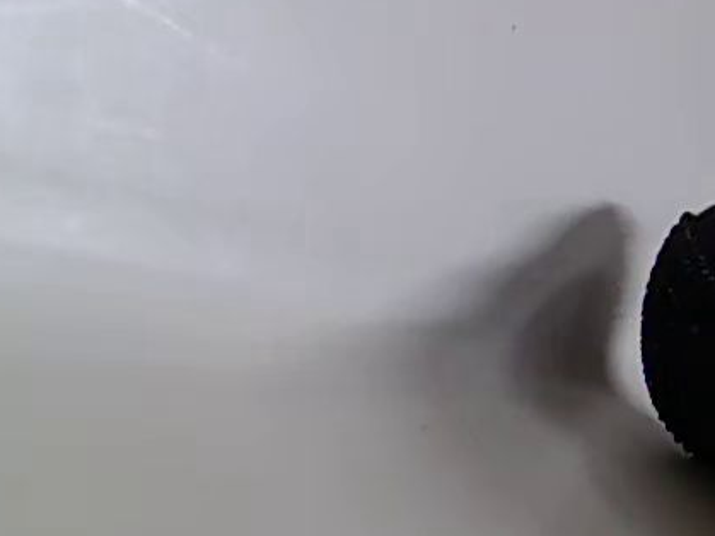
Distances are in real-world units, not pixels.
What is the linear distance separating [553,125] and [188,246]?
0.049m

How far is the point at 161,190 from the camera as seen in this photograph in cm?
10.3

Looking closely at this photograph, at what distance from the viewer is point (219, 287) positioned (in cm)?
10.5

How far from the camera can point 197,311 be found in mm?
103

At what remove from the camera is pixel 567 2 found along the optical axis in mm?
123

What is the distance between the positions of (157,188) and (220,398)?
2.4 centimetres

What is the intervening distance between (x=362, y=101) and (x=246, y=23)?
0.048 ft

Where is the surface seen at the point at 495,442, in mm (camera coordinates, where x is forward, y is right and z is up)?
(94, 14, -18)

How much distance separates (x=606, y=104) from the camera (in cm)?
12.6

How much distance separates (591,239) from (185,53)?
2.16 inches

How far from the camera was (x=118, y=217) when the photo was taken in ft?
0.336

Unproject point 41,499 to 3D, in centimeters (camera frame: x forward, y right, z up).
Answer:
(7.7, -2.3, -1.8)

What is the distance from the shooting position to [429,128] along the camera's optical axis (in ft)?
0.377

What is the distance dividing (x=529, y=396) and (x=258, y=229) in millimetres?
35

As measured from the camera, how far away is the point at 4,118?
9.9 centimetres

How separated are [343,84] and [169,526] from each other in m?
0.055

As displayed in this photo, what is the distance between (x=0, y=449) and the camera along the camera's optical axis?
3.23 inches

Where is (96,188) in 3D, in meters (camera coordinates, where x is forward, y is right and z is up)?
(0.102, -0.024, 0.007)
